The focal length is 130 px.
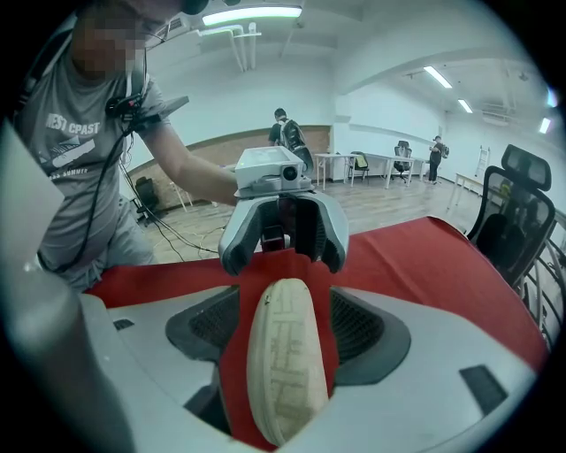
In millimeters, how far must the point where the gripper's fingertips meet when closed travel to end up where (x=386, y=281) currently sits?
235

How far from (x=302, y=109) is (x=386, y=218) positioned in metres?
3.091

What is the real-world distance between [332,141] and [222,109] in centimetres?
289.0

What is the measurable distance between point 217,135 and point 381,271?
148.68 inches

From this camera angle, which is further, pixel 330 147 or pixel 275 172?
pixel 330 147

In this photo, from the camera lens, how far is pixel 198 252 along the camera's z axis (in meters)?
1.686

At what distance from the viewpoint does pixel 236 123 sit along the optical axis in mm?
2617

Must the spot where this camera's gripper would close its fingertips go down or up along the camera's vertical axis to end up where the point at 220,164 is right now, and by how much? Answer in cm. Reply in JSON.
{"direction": "up", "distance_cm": 161.7}

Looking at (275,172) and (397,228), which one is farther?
(397,228)

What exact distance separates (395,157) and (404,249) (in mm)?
3912

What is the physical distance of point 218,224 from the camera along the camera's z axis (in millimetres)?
2290

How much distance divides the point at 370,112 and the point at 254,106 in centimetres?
318.6

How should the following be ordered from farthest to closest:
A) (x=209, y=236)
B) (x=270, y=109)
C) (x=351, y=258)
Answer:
(x=270, y=109) → (x=209, y=236) → (x=351, y=258)

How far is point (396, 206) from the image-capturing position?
7.123ft

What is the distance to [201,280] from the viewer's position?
248 mm

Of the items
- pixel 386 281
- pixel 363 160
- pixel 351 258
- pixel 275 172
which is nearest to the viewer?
pixel 275 172

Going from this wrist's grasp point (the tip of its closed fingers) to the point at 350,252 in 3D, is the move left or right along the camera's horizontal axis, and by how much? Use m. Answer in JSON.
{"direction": "right", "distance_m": 0.160}

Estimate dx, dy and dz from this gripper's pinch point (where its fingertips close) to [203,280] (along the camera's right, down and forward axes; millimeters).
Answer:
(-164, 70, 142)

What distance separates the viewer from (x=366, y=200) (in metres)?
2.510

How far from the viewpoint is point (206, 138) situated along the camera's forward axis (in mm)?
2656

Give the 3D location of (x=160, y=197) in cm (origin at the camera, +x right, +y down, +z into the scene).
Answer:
(-374.1, -79.3, 315.8)

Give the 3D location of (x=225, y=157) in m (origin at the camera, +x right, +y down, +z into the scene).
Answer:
(-1.478, -1.700, 3.071)

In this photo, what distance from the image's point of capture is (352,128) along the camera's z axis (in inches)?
117.31

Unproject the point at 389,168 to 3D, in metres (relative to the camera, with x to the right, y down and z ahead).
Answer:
(2.789, -1.450, 2.790)

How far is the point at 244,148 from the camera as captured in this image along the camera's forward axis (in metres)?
3.040

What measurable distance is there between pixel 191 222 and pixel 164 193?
1895 mm

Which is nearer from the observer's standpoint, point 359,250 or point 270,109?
point 359,250
